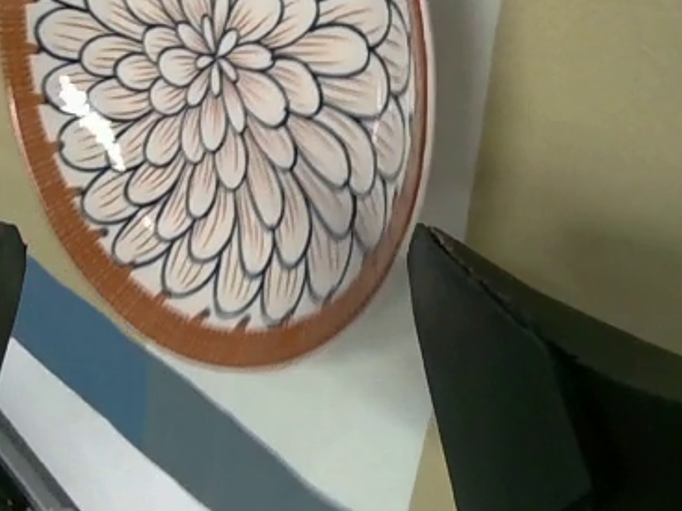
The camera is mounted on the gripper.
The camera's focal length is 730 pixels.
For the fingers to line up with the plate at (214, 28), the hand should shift 0.005 m left.
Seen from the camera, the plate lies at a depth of 0.253 m.
